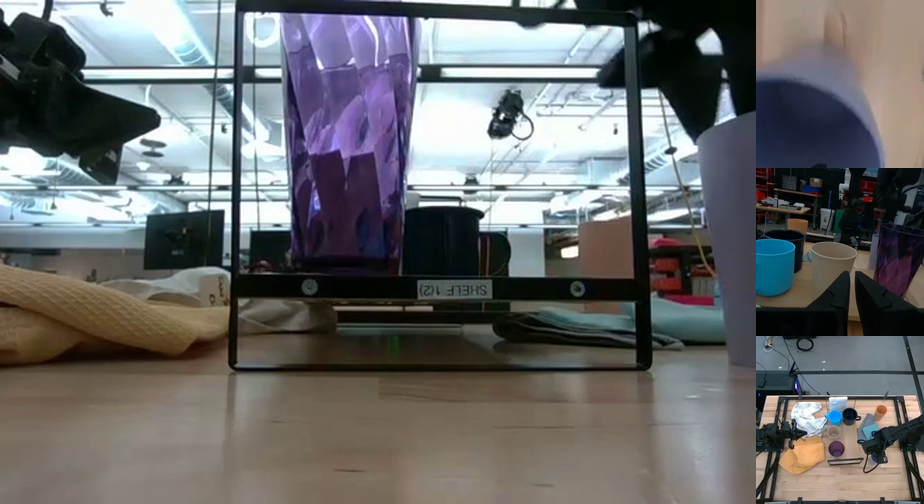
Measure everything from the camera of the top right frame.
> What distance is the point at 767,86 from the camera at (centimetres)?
24.2 centimetres
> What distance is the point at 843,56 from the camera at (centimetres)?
23.8 centimetres
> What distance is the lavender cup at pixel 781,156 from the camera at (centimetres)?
20.5 centimetres
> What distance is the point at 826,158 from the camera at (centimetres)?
21.4 centimetres
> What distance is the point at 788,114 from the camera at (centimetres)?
24.9 centimetres
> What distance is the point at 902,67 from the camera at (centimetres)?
23.9 centimetres
